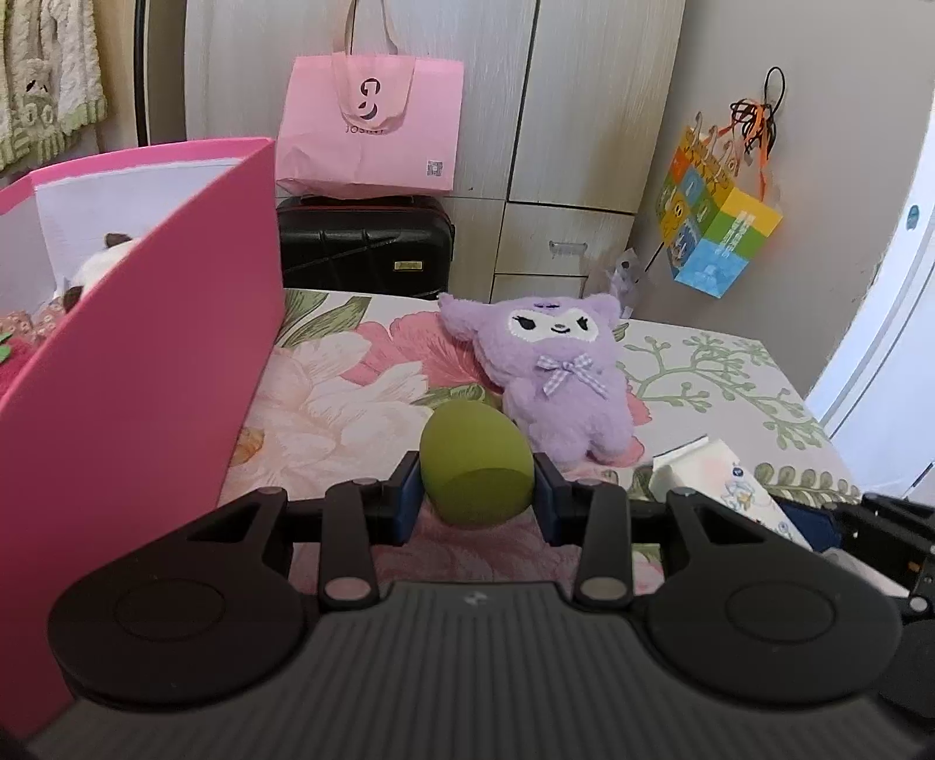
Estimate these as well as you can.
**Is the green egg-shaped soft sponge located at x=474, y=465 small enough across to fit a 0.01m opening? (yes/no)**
No

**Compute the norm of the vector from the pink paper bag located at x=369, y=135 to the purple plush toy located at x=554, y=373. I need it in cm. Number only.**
63.9

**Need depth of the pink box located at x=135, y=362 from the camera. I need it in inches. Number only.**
3.6

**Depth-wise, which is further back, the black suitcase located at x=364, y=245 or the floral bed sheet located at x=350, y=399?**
black suitcase

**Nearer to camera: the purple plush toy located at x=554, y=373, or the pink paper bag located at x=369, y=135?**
purple plush toy

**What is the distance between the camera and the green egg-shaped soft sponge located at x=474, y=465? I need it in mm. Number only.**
127

